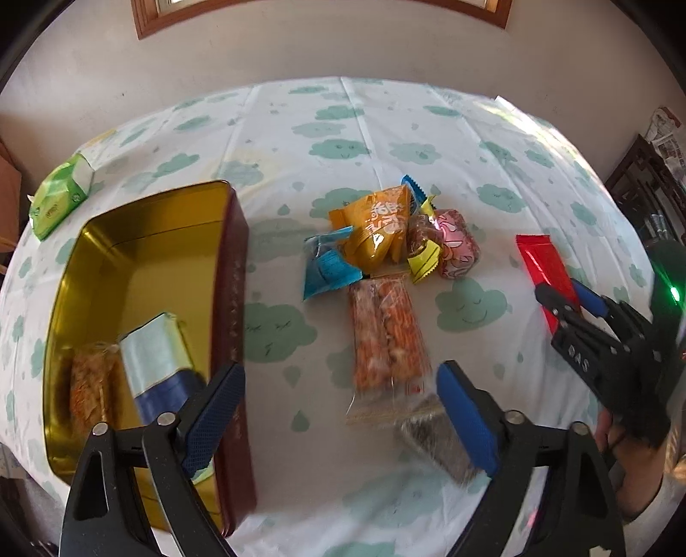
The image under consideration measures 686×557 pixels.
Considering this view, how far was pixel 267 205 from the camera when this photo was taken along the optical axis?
22.6 cm

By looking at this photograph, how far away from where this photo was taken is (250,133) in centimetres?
28.5

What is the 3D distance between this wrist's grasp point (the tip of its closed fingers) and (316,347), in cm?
4.4

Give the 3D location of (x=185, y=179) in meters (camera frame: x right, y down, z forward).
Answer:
(-0.179, -0.129, 0.246)

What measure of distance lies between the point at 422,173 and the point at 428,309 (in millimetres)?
157

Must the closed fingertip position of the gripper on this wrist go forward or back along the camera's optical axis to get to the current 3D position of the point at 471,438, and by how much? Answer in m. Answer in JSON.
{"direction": "back", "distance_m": 0.057}

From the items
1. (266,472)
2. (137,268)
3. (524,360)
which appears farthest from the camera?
(137,268)

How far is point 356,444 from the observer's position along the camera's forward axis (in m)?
0.144

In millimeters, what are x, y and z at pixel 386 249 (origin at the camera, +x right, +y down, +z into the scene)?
(32, -29, 179)

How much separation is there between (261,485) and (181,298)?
151mm

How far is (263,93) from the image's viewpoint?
35.2 centimetres

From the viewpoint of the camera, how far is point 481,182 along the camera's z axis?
25.4 cm

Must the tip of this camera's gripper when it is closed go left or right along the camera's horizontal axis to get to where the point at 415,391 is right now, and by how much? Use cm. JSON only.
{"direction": "right", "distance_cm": 4.3}

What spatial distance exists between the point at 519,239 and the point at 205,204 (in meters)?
0.280

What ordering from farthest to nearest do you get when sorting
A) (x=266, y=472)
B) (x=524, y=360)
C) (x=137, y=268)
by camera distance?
(x=137, y=268) → (x=524, y=360) → (x=266, y=472)

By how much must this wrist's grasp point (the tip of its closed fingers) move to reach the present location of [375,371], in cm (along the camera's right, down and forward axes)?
(2.0, 1.2, 1.5)

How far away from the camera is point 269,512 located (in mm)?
120

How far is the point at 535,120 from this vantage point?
400mm

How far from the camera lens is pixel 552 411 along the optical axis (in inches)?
5.77

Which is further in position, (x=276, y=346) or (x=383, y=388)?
(x=276, y=346)

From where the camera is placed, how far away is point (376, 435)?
0.482 ft

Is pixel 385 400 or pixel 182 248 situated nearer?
pixel 385 400

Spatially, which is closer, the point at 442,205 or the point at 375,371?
the point at 375,371

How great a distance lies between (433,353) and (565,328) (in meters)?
0.098

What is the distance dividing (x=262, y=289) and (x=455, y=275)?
0.481ft

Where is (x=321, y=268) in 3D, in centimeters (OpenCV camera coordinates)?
(-1.3, -1.5, 17.3)

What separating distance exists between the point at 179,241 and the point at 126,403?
0.150m
